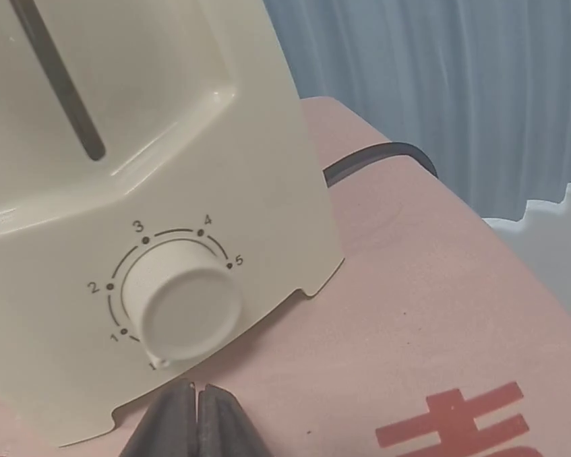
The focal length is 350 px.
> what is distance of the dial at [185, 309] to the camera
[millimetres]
82
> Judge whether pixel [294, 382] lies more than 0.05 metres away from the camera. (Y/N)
Y
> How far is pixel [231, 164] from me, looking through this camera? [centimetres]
8.9
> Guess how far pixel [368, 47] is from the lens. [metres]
0.775
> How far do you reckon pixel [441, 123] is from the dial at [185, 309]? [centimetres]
98.7
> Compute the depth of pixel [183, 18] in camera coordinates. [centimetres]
7.4
